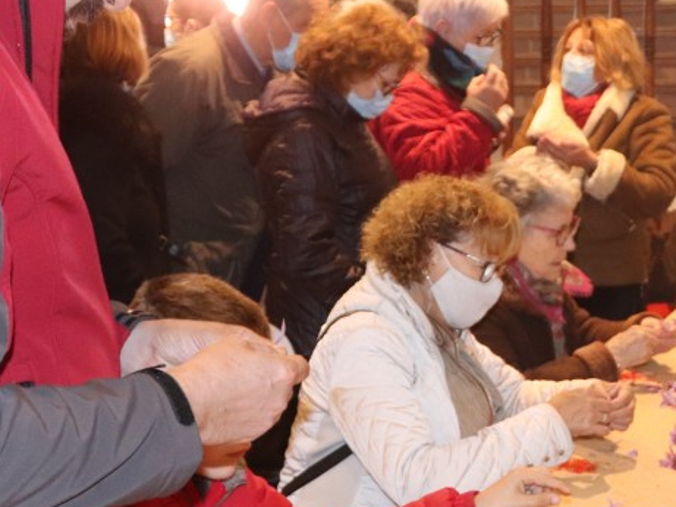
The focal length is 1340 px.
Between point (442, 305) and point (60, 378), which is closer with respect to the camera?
point (60, 378)

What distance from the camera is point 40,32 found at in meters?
1.30

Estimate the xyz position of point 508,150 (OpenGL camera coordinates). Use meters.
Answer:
(0.76, 0.46, -5.99)

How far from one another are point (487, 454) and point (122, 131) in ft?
5.71

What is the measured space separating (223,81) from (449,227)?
6.06 feet

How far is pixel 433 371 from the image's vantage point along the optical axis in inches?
107

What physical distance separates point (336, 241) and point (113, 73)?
770 mm

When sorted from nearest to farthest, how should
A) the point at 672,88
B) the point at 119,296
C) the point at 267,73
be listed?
the point at 119,296
the point at 267,73
the point at 672,88

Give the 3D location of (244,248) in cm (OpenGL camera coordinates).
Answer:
(-30, 2, -442)

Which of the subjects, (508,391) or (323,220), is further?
(323,220)

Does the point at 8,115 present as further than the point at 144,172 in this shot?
No

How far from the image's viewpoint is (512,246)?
286cm

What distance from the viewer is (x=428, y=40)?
4.75 m

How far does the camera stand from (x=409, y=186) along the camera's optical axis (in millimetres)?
2906

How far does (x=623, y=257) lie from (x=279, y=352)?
3.78 metres

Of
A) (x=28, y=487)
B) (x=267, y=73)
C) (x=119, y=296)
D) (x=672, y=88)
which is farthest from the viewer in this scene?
(x=672, y=88)

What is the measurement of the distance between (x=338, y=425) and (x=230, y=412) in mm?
1377

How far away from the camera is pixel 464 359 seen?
2.95 m

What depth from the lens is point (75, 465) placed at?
1125mm

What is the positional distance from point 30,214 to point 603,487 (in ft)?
5.26

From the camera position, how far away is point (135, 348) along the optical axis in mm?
1750

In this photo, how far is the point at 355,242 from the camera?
4056mm

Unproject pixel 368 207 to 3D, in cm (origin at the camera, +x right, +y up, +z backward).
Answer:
(9, 14, -404)
